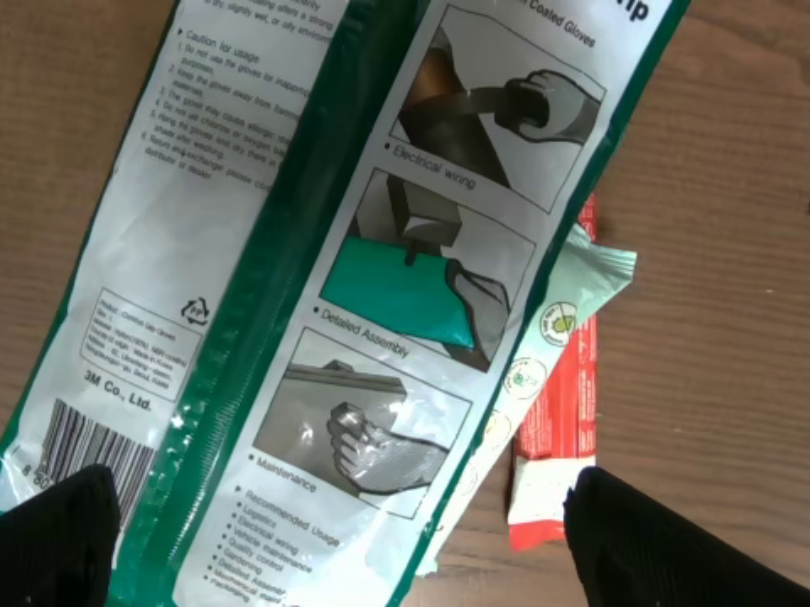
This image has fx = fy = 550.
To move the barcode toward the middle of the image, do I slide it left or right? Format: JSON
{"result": "right"}

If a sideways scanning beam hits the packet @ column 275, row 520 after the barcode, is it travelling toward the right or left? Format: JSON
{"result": "right"}

